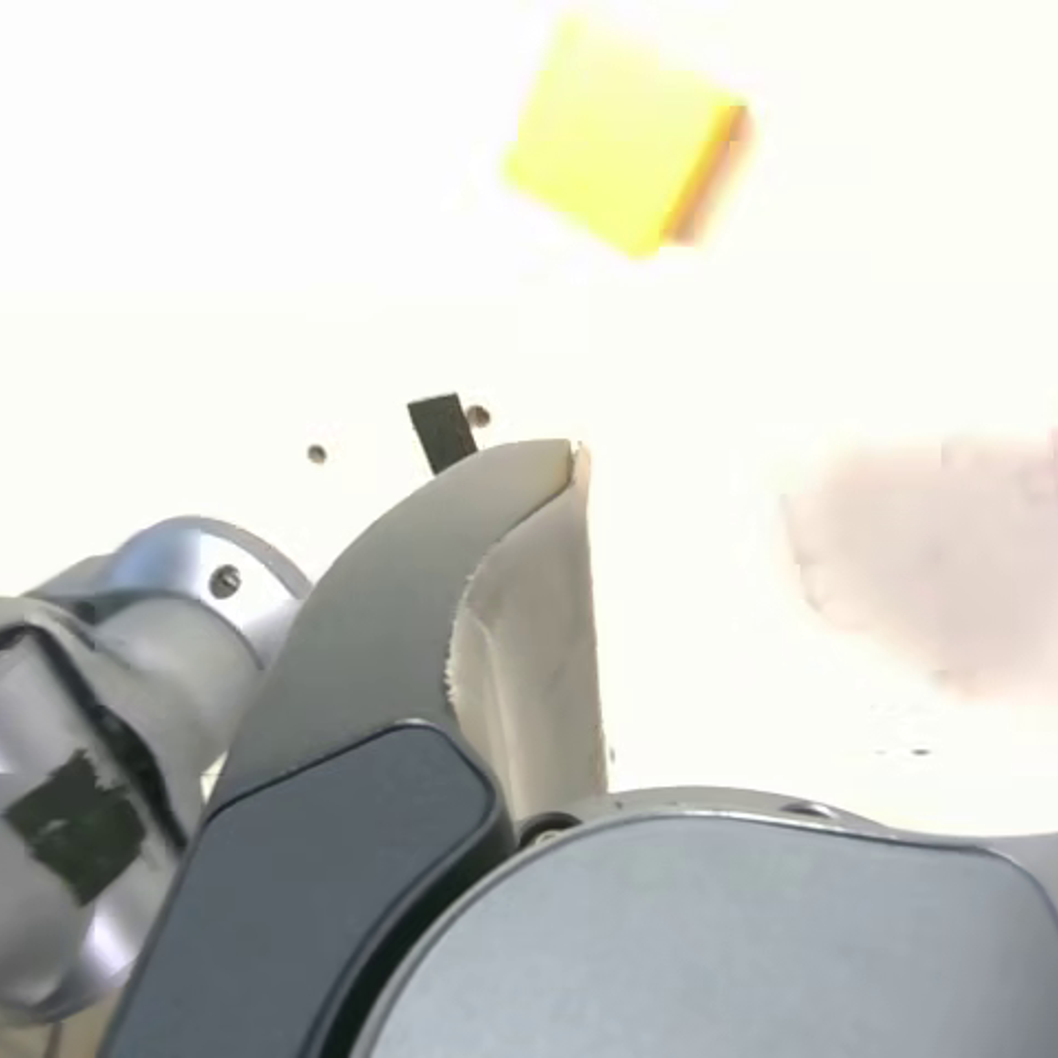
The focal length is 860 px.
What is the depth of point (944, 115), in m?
0.203
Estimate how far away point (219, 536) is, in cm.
31.7
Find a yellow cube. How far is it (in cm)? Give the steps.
Location: (624, 133)
Endpoints: (531, 98), (701, 183)
Size in pixels = √((701 - 531)² + (183 - 98)²) = 190 px
Actual size ≈ 4.2 cm
Distance = focal length × actual size / size in pixels = 860 × 4.2 / 190 = 19.0 cm
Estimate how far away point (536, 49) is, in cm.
22.1
